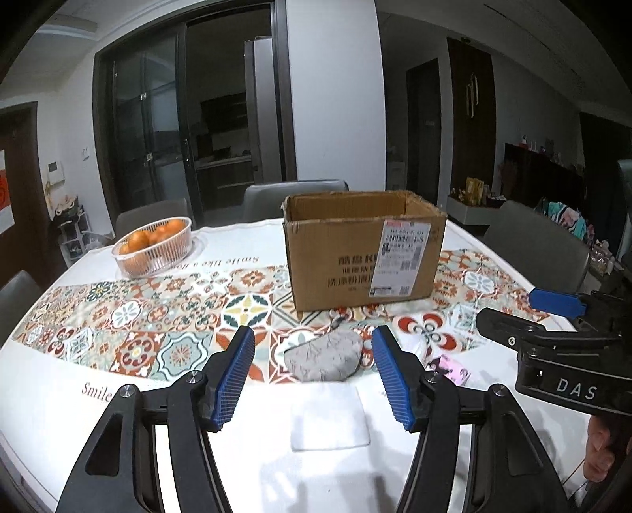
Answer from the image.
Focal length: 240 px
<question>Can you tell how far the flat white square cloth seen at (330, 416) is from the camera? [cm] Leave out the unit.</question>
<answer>23</answer>
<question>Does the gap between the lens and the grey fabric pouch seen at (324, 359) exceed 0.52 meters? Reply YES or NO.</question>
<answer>NO</answer>
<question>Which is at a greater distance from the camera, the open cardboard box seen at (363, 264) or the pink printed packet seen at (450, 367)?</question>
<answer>open cardboard box</answer>
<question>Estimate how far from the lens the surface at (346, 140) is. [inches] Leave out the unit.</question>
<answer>54</answer>
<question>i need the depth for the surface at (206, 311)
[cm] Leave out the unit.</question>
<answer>39</answer>
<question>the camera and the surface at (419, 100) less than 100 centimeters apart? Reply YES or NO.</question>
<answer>NO</answer>
